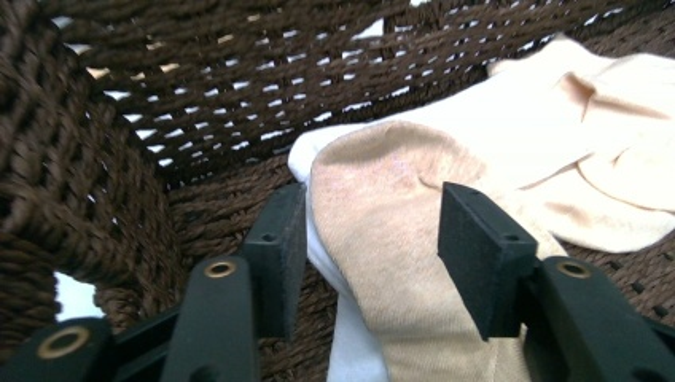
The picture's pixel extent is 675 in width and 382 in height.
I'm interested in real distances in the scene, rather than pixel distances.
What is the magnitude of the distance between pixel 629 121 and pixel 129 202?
0.24 m

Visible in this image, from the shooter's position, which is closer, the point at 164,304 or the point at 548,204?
the point at 164,304

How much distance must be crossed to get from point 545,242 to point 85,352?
13.8cm

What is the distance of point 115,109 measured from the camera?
0.14 m

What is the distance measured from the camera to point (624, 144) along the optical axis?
0.580 ft

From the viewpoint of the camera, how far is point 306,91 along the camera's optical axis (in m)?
0.18

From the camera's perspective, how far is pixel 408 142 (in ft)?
0.50

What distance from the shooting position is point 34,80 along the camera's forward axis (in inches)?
3.75

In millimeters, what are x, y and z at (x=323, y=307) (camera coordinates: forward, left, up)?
(156, 6, -53)

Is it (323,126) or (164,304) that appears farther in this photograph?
(323,126)

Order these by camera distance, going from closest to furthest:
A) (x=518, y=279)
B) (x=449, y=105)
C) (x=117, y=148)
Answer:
(x=518, y=279)
(x=117, y=148)
(x=449, y=105)

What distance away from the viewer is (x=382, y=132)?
151 mm

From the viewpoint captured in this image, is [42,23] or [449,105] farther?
[449,105]

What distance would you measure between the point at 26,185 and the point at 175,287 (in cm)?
7.5

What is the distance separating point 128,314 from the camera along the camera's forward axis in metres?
0.10

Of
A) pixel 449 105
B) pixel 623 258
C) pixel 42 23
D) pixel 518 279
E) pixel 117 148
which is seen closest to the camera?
pixel 518 279

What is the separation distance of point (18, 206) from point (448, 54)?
20.1cm

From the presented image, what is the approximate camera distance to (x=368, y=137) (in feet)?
0.49

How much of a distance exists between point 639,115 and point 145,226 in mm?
242

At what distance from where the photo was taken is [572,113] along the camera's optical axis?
0.610 ft

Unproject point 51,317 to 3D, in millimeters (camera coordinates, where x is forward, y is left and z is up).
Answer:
(69, 58, -26)

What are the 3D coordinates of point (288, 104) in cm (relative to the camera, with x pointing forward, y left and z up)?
(18.3, 2.6, 4.6)

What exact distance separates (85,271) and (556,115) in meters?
0.22
